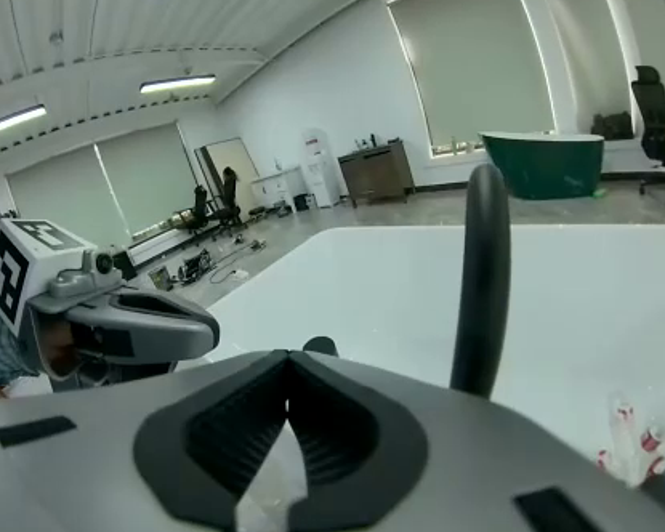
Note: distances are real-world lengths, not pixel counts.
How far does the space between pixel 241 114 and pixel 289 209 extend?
7.857 ft

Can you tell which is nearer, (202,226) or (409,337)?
(409,337)

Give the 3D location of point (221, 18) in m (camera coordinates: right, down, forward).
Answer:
(-1.242, -3.039, 1.802)

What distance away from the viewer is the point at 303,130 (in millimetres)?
3777

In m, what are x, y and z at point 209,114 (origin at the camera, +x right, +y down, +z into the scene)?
(-2.667, -3.345, 4.183)

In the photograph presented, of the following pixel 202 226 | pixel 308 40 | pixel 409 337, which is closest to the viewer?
pixel 409 337

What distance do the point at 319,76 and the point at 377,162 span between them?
177.7 centimetres

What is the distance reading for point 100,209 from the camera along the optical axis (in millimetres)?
3131

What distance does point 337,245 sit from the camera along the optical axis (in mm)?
1042

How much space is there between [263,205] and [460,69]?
13.547 ft

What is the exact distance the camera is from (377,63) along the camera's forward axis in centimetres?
265.6

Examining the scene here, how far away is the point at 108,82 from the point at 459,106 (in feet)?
16.185

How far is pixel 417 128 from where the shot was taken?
116.69 inches

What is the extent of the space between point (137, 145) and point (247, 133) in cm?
237.5

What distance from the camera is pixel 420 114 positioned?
9.316 feet

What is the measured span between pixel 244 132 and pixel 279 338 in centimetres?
507.4

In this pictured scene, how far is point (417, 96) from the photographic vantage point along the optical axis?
2.721 metres

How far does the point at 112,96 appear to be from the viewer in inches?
88.51

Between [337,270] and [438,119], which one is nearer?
[337,270]

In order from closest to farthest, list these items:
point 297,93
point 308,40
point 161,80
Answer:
point 161,80 < point 308,40 < point 297,93

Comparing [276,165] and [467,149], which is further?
[276,165]

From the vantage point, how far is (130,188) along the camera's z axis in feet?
11.476

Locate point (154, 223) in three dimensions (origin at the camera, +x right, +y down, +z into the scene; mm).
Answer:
(-3583, -776, 3976)
